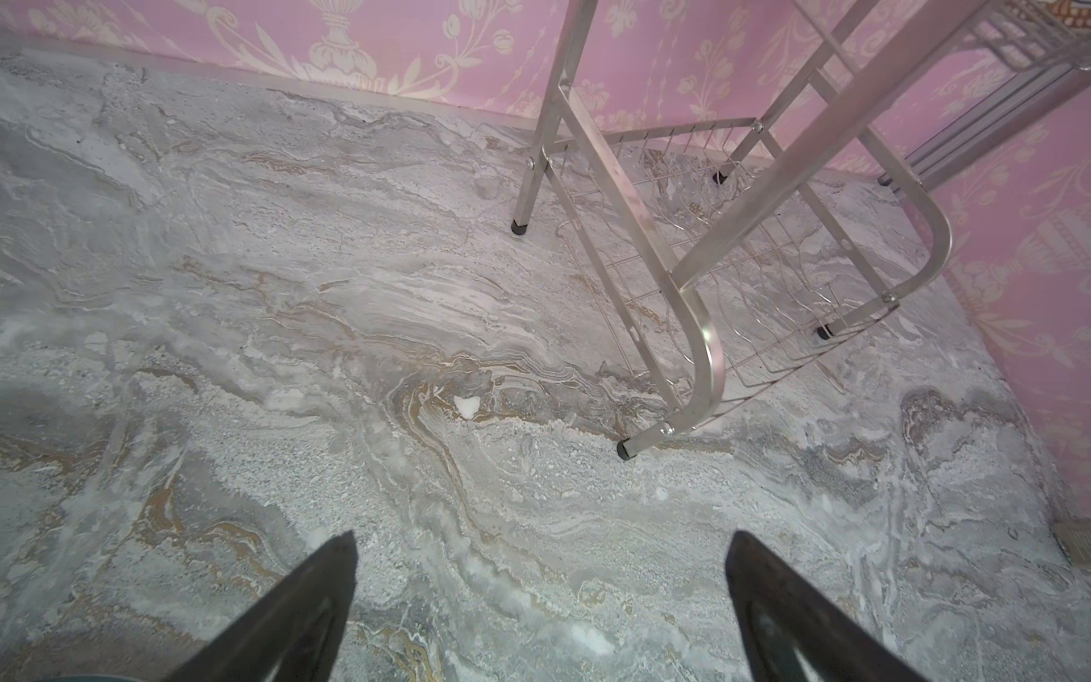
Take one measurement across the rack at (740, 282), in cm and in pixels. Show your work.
Real span ≈ 39.3 cm
Edge pixels: (512, 229), (949, 229)
Span in the image = 949 - 512 = 437 px
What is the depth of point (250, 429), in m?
0.26
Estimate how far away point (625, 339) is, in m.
0.38
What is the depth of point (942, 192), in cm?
63.5
